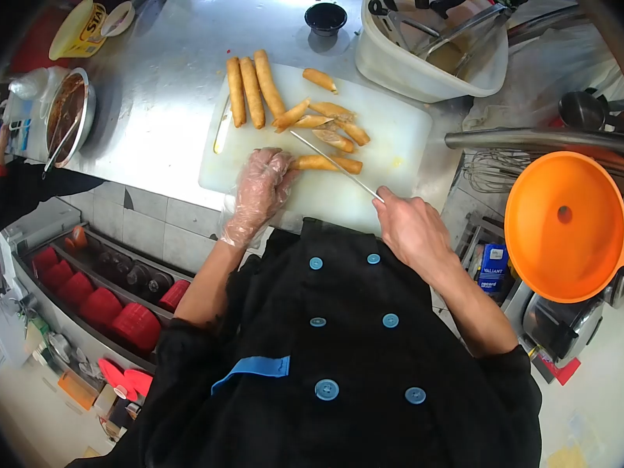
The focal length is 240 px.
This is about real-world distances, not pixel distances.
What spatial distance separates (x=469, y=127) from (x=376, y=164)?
0.220m

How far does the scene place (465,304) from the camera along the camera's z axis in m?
0.262

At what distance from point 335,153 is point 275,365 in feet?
1.105

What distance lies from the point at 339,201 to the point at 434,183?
195 millimetres

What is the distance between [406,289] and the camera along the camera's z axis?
30.6 cm

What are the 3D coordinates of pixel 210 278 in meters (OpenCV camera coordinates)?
(-0.160, 0.068, 0.348)

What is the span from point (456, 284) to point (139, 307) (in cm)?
137.0

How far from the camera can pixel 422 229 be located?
0.270m

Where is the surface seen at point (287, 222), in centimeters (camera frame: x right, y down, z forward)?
(-4.6, -2.1, 44.8)

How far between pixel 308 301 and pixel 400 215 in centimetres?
16.0

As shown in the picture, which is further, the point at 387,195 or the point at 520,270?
the point at 387,195

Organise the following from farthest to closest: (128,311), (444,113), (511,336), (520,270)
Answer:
(128,311) > (444,113) > (511,336) > (520,270)

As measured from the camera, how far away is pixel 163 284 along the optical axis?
1.183 meters

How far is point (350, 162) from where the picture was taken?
38.4 cm

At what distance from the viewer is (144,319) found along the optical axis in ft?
3.035

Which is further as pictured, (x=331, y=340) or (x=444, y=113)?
(x=444, y=113)

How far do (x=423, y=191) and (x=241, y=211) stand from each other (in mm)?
337

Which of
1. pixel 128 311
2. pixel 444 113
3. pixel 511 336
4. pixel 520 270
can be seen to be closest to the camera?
pixel 520 270

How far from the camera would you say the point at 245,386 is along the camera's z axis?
174 millimetres

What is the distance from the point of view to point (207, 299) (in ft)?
1.105

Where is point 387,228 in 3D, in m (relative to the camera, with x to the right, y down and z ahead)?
(0.100, -0.008, 0.310)

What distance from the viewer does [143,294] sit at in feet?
3.929

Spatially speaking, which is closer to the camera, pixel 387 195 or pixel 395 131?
pixel 387 195
